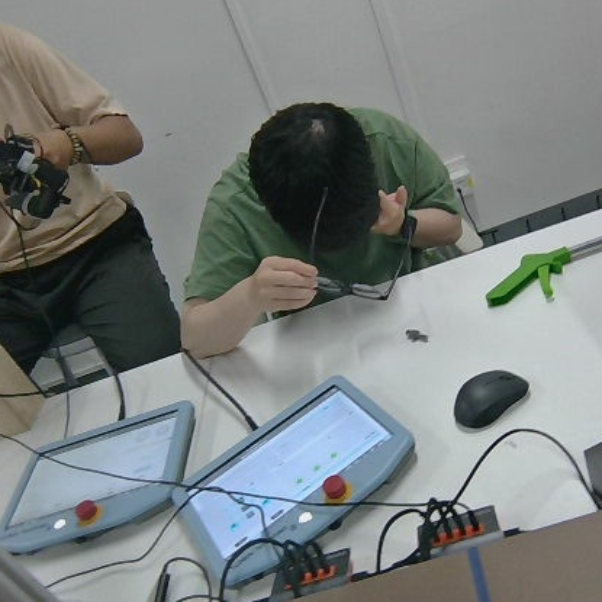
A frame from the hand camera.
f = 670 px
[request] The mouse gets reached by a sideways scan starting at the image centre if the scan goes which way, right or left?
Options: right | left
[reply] right
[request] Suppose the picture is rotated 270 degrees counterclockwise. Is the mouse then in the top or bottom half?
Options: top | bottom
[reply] bottom
